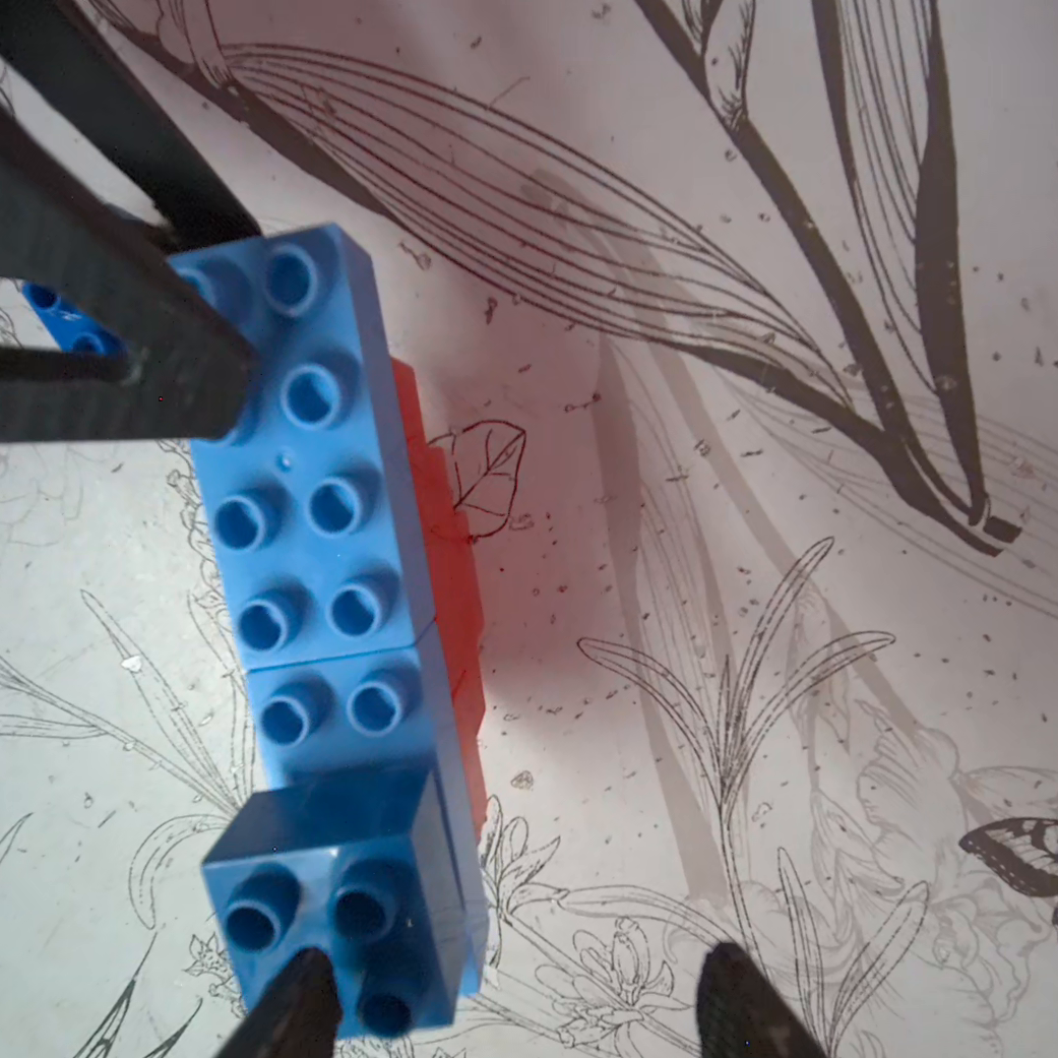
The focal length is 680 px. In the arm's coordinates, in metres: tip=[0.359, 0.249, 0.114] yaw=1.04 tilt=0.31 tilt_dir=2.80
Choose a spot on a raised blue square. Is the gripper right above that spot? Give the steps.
Raised blue square: pixel (337, 896)
Where the gripper would land: (543, 723)
Gap right in the image ≈ -0.025 m
Gap up in the image ≈ 0.012 m (measured parallel to the ground, though from here the point appears below the landing spot)
Image right, in the arm's axes = (cos(yaw), sin(yaw)) = (cos(1.04), sin(1.04)) = (0.506, 0.862)
Image up, in the arm's axes = (-sin(yaw), cos(yaw)) = (-0.862, 0.506)
Move = gap right × image right + gap up × image up = -0.025 × (0.506, 0.862) + 0.012 × (-0.862, 0.506) = (-0.023, -0.015) m
Goal = tip + move = (0.359, 0.249) + (-0.023, -0.015) = (0.336, 0.234) m
Distance to move = √((-0.023)² + (-0.015)²) = 0.027 m
Lined up (within 0.02 m)? 0.027 ≥ 0.02, so no
